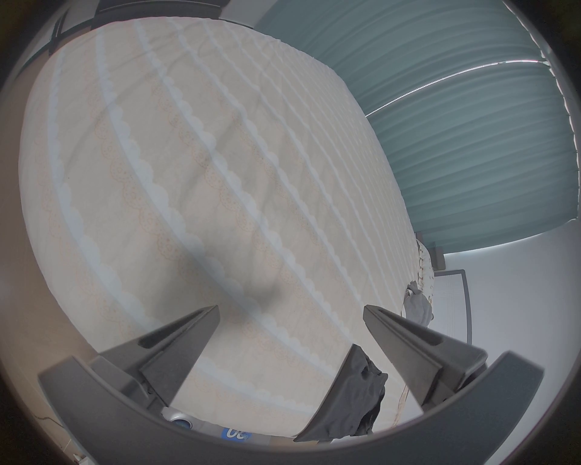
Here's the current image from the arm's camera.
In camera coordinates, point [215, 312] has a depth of 8.5 cm.
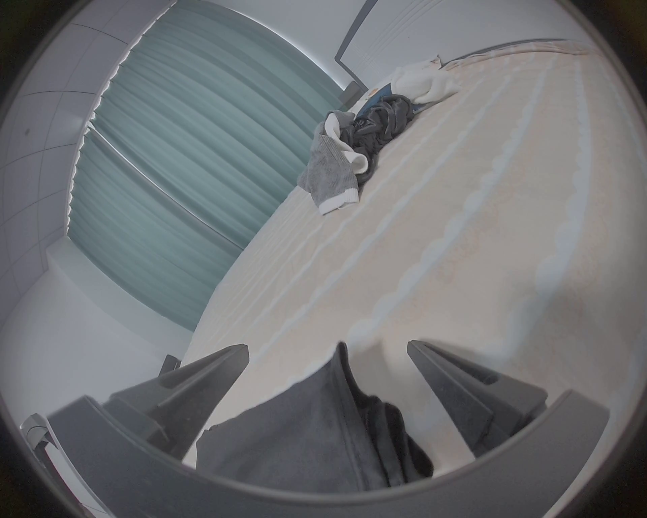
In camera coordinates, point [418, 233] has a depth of 14.2 cm.
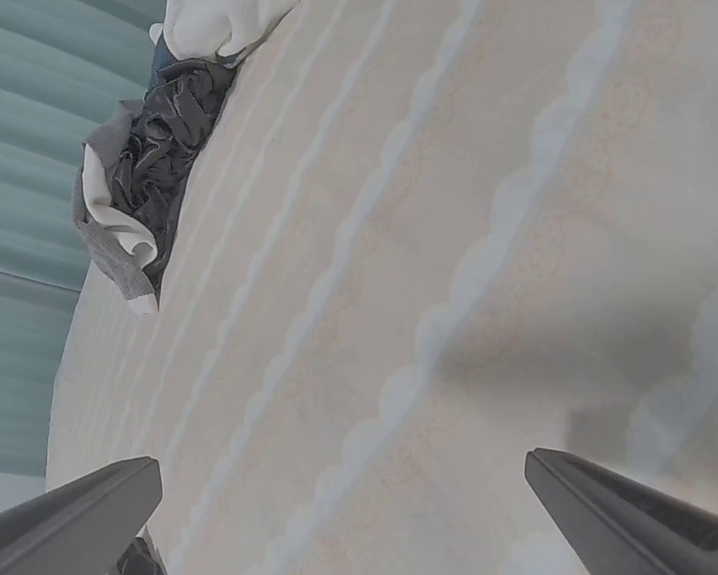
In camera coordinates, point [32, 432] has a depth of 192.5 cm.
